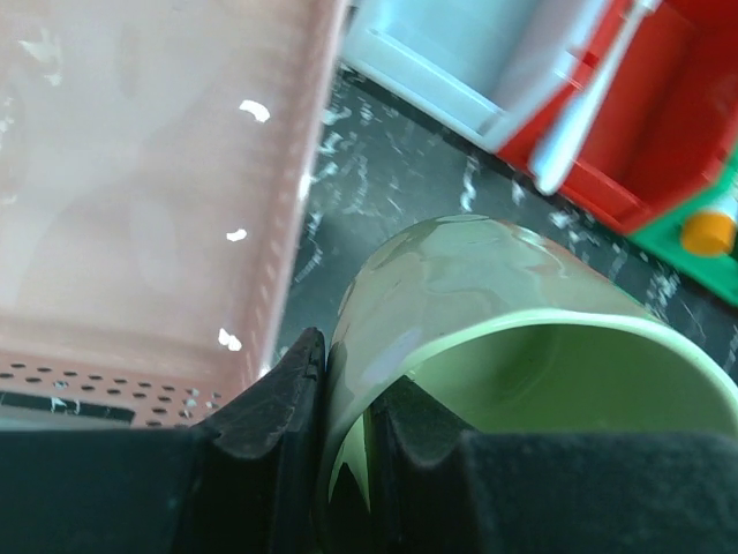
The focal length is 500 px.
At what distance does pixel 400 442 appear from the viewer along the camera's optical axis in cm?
6.8

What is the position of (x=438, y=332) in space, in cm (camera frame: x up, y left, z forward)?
(-1.0, -1.2, 8.6)

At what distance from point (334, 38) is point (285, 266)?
0.12 m

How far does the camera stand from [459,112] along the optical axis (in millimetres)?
314

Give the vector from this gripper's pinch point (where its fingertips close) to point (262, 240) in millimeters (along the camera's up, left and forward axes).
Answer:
(43, 63, 181)

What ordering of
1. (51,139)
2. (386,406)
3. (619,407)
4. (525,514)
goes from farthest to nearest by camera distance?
(51,139) → (619,407) → (386,406) → (525,514)

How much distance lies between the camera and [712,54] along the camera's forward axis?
0.35 metres

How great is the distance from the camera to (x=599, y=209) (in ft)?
1.15

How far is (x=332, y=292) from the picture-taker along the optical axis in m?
0.35

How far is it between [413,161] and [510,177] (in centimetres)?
7.5

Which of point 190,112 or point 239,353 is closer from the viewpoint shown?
point 190,112

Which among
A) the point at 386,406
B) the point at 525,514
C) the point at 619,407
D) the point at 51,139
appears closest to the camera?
the point at 525,514

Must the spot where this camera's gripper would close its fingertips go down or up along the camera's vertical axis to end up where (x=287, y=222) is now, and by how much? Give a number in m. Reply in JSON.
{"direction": "up", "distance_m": 0.048}

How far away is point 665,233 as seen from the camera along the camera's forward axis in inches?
13.87

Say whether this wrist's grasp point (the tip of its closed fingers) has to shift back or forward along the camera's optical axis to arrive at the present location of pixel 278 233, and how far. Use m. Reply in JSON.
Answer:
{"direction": "forward", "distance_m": 0.138}

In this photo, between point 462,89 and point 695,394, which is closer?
point 695,394

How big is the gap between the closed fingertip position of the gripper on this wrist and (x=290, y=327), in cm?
20.3

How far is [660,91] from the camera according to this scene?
37.9 cm

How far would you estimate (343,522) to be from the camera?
0.10 meters

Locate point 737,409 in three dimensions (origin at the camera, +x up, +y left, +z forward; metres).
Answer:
(-0.024, -0.067, 0.092)

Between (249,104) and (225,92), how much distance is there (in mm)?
16

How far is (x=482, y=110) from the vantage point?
311mm

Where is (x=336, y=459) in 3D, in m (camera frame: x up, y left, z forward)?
(-0.035, 0.006, 0.095)

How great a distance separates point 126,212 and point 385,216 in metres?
0.17

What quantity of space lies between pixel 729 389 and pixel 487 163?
290mm

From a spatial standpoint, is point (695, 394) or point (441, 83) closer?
point (695, 394)

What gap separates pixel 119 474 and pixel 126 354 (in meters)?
0.33
